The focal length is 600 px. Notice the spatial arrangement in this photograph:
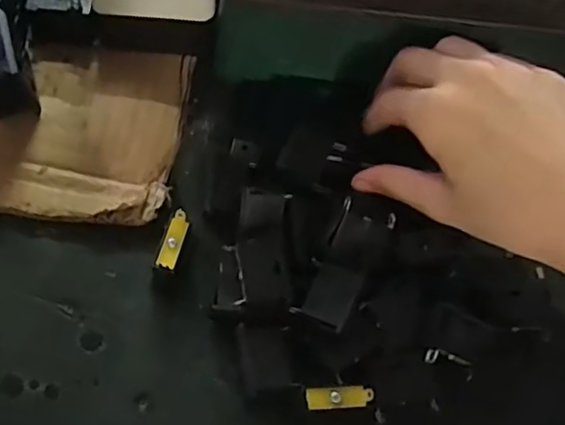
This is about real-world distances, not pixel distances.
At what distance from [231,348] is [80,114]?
0.522 feet

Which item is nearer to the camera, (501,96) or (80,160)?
(501,96)

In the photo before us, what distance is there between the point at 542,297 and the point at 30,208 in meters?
0.269

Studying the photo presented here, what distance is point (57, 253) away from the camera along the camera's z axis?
305 millimetres

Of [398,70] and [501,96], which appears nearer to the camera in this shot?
[501,96]

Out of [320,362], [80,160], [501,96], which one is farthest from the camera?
[80,160]

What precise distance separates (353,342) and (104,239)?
5.44 inches

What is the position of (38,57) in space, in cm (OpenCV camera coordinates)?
(-14.4, -9.2, 34.3)

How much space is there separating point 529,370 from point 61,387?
230mm

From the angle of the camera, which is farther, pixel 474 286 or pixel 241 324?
pixel 474 286

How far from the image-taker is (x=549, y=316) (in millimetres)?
325

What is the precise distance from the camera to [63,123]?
331 mm

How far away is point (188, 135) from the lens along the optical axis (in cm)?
34.5

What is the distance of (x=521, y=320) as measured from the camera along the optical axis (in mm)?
323

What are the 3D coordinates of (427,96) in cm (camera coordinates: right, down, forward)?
(6.1, -4.9, 27.8)

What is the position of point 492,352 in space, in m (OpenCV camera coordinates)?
(0.101, 0.070, 0.314)

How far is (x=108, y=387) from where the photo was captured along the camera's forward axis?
0.283 meters

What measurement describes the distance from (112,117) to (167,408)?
0.165m

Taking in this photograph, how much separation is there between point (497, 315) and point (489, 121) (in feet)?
0.352

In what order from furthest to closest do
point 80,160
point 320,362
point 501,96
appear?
point 80,160 > point 320,362 > point 501,96

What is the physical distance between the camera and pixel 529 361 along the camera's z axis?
0.317 meters

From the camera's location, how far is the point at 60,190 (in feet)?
1.032

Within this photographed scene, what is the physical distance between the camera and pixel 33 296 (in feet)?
0.965
